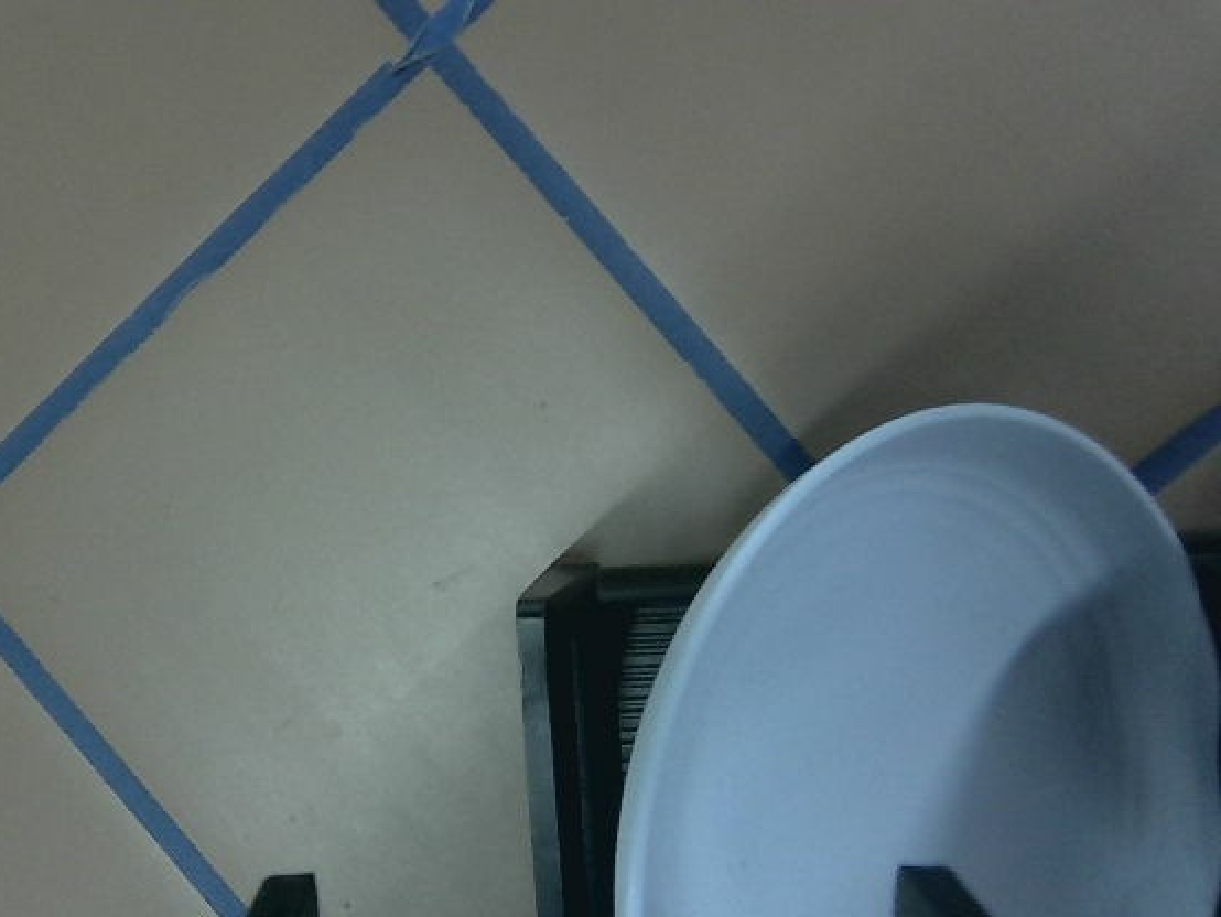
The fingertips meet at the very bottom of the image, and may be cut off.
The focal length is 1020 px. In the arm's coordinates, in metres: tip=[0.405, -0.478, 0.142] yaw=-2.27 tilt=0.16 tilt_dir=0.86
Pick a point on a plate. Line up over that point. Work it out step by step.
Plate: at (944, 660)
Where the gripper would land: (609, 849)
Error right in the image ≈ 0.074 m
Error up in the image ≈ 0.018 m
Image right, in the arm's axes = (cos(yaw), sin(yaw)) = (cos(-2.27), sin(-2.27)) = (-0.644, -0.765)
Image up, in the arm's axes = (-sin(yaw), cos(yaw)) = (0.765, -0.644)
Move = error right × image right + error up × image up = 0.074 × (-0.644, -0.765) + 0.018 × (0.765, -0.644) = (-0.034, -0.068) m
New position = tip + move = (0.405, -0.478) + (-0.034, -0.068) = (0.371, -0.546) m
Length of the move = √((-0.034)² + (-0.068)²) = 0.076 m
Already lined up (within 0.02 m)? 0.076 ≥ 0.02, so no
